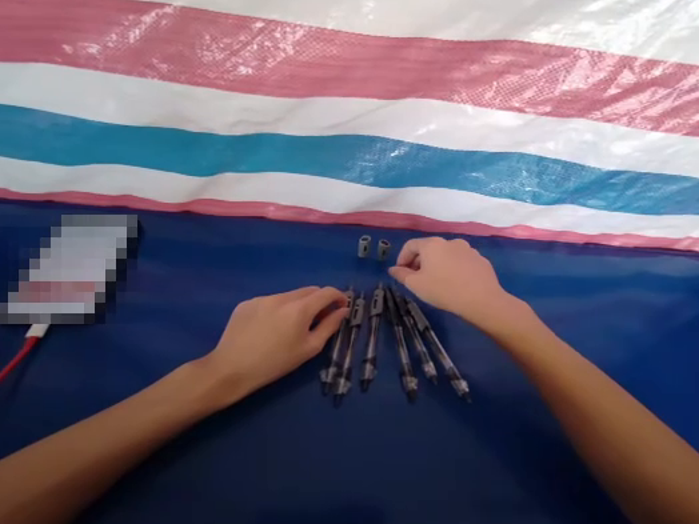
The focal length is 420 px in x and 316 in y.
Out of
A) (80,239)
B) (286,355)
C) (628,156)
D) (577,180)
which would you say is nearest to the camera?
(286,355)

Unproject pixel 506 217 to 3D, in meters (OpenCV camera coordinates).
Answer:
(0.192, -0.071, 0.490)

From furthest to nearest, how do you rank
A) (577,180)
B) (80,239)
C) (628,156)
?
(80,239) > (577,180) > (628,156)

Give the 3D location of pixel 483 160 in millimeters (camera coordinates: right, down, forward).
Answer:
(142, -141, 423)

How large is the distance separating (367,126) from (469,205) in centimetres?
17.2

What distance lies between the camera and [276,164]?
0.454 meters

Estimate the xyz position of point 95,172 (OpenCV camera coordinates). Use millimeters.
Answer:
(-274, -129, 480)

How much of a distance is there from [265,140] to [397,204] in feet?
0.566

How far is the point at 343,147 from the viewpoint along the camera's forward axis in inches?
16.81

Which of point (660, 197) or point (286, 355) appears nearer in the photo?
point (286, 355)

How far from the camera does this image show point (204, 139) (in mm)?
408

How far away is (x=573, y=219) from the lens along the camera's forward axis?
1.588ft

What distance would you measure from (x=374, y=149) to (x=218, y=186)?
0.623 ft

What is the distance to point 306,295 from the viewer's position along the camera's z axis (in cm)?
35.2

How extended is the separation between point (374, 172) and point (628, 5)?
0.913 ft

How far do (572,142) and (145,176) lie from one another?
0.455 metres

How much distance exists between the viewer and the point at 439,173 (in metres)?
0.440

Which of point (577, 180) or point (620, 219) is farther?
point (620, 219)

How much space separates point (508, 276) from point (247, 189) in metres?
0.396

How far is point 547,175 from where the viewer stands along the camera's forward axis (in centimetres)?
42.3

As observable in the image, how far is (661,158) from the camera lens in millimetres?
379

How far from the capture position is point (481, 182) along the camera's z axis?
447 millimetres

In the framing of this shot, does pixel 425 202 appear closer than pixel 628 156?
No
